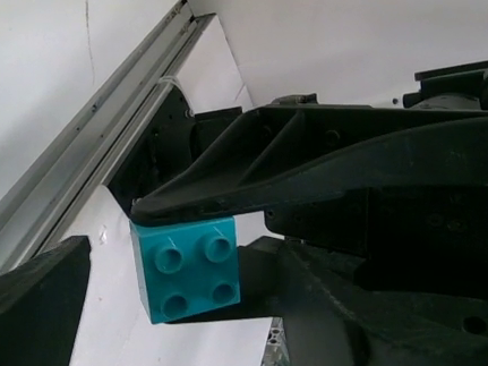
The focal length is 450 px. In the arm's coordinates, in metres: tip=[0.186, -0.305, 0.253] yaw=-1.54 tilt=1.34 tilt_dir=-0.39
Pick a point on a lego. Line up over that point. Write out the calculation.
Lego: at (187, 262)
Going straight down, the gripper lands at: (180, 248)
Offset right in the picture ≈ -0.004 m
Offset up in the picture ≈ -0.005 m
Picture right, in the arm's axes = (cos(yaw), sin(yaw)) = (cos(-1.54), sin(-1.54)) = (0.031, -1.000)
Picture up, in the arm's axes = (-sin(yaw), cos(yaw)) = (1.000, 0.031)
Move = offset right × picture right + offset up × picture up = -0.004 × (0.031, -1.000) + (-0.005) × (1.000, 0.031) = (-0.005, 0.004) m
Target = tip + move = (0.186, -0.305) + (-0.005, 0.004) = (0.181, -0.301) m
Distance to move = √((-0.005)² + 0.004²) = 0.006 m
Lined up already (within 0.02 m)? 0.006 < 0.02, so yes
